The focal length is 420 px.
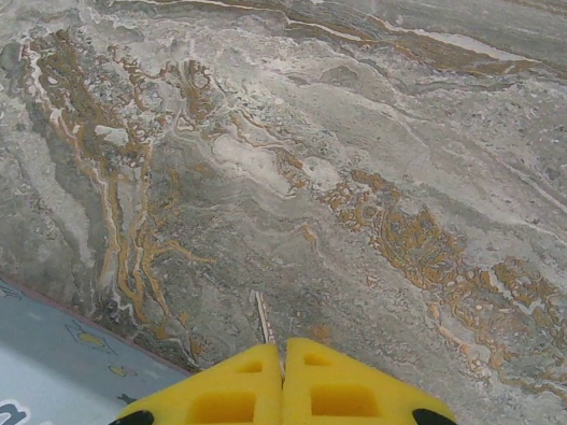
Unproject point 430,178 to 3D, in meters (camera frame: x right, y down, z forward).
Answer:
(0.063, -0.015, 0.180)

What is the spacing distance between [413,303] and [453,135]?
2.99 inches

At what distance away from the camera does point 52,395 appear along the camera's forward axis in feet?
0.29

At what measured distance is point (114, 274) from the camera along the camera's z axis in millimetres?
170

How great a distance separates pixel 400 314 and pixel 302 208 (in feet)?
0.19

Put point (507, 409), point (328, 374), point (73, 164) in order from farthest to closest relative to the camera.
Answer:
point (73, 164) > point (507, 409) > point (328, 374)

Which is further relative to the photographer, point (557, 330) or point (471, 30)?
point (471, 30)

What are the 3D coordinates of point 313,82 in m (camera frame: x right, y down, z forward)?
(0.014, -0.059, 0.190)

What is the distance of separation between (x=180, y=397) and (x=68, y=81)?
17.3cm

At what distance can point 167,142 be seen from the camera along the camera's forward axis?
0.602 ft

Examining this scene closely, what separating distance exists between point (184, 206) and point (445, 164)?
4.46 inches

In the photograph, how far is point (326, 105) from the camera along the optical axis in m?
0.19

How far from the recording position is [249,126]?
0.18 meters

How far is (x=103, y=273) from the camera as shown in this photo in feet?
0.56

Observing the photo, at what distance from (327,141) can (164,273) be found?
0.291 feet

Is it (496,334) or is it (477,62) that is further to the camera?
(477,62)

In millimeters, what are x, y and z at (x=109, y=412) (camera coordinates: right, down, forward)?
(-37, 42, 88)

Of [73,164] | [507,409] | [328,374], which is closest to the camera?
[328,374]

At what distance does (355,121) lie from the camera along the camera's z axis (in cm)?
18.6

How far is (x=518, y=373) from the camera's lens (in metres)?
0.16

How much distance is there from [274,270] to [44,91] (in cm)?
13.4

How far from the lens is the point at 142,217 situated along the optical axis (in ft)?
0.58

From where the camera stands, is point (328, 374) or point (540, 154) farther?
point (540, 154)
